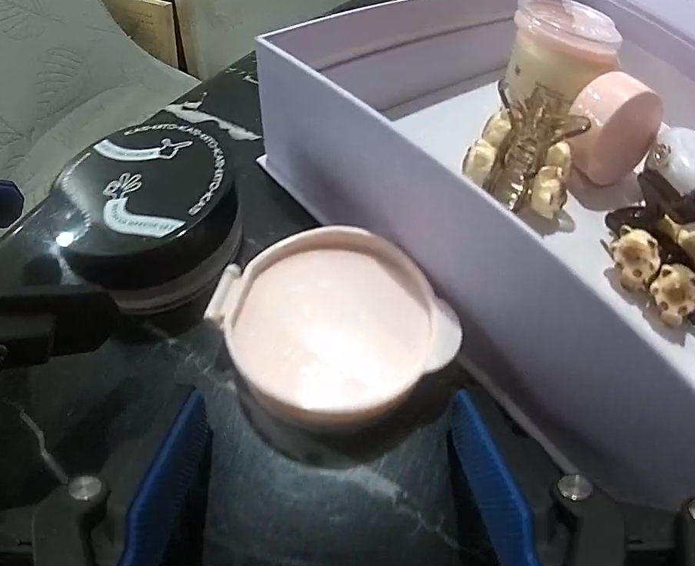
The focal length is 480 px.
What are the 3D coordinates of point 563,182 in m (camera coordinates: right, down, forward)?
(0.082, -0.037, 0.163)

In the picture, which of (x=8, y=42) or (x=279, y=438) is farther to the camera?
(x=8, y=42)

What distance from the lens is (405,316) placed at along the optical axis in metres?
0.13

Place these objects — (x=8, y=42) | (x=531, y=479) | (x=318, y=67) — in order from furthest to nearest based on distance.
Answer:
(x=8, y=42) > (x=318, y=67) > (x=531, y=479)

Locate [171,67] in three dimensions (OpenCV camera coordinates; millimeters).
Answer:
(-306, -377, 731)

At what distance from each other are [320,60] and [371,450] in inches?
5.53

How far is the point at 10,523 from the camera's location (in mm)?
63

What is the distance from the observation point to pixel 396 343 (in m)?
0.12

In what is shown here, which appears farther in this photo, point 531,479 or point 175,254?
point 175,254

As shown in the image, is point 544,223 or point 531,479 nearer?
point 531,479

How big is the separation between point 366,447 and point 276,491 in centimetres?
2.7

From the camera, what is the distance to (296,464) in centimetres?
12.2

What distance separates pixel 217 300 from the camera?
12.9cm

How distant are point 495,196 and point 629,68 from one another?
0.17 meters

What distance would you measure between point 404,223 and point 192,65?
0.82m

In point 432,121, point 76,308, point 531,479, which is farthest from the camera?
point 432,121

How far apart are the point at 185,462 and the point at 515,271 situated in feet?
0.28

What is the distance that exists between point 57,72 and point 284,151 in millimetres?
645

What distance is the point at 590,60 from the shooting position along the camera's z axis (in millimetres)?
164

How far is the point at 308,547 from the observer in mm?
109

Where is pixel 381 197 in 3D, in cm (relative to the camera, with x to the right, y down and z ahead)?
(1.0, -2.5, 13.5)

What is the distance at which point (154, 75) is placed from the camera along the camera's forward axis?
0.71 m

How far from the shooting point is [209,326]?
0.15m
